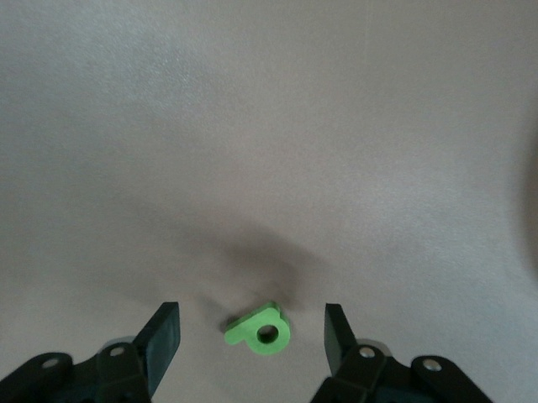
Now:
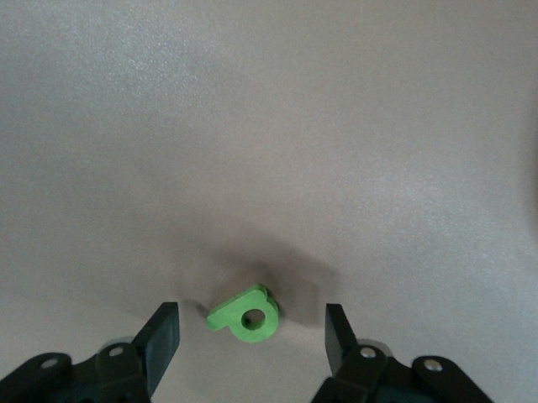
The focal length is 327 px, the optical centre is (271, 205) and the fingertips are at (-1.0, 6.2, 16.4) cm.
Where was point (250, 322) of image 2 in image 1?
[265, 336]
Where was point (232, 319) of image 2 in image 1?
[248, 334]
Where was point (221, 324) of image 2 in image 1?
[238, 338]
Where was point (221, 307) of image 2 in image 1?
[238, 323]
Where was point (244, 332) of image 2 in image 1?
[259, 345]
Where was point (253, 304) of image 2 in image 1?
[267, 320]
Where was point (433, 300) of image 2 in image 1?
[430, 297]
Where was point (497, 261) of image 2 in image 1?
[487, 259]
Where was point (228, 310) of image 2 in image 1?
[244, 326]
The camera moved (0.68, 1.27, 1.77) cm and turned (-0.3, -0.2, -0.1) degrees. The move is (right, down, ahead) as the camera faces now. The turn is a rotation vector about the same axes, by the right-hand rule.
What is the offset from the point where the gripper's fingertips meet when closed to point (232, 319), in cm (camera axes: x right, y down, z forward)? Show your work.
Match in image 1: (248, 334)
Lens distortion: small
Corrected for the turn = (248, 334) rotated by (0.3, 0.2, 0.1) degrees = (249, 332)
Disparity in x = 249 - 232 = 17 px
Pixels from centre = 249 - 271 = -22 px
Depth = (focal length × move right - pixels from centre × move ahead) / disparity = (327 × 0.68 - (-22) × 1.77) / 17 = (222.36 - (-38.94)) / 17 = 261.3 / 17 = 15.4 cm
Right of the camera = (x - centre x) × depth / focal length = (232 - 271) × 15.4 / 327 = -1.8 cm
Down from the camera = (y - centre y) × depth / focal length = (319 - 205) × 15.4 / 327 = 5.4 cm
From the fingertips = (right, down, depth) - fingertips = (-1.8, 5.4, 15.4) - (-1.0, 6.2, 16.4) = (-0.8, -0.8, -1.0) cm
Would closing now pinch that exact spot? yes
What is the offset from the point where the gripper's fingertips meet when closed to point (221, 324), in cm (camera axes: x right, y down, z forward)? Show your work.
Match in image 1: (238, 338)
Lens distortion: small
Corrected for the turn = (238, 338) rotated by (0.3, 0.2, 0.1) degrees = (239, 336)
Disparity in x = 239 - 221 = 18 px
Pixels from centre = 239 - 271 = -32 px
Depth = (focal length × move right - pixels from centre × move ahead) / disparity = (327 × 0.68 - (-32) × 1.77) / 18 = (222.36 - (-56.64)) / 18 = 279 / 18 = 15.5 cm
Right of the camera = (x - centre x) × depth / focal length = (221 - 271) × 15.5 / 327 = -2.4 cm
Down from the camera = (y - centre y) × depth / focal length = (324 - 205) × 15.5 / 327 = 5.6 cm
From the fingertips = (right, down, depth) - fingertips = (-2.4, 5.6, 15.5) - (-1.0, 6.2, 16.4) = (-1.4, -0.6, -0.9) cm
Would closing now pinch that exact spot? yes
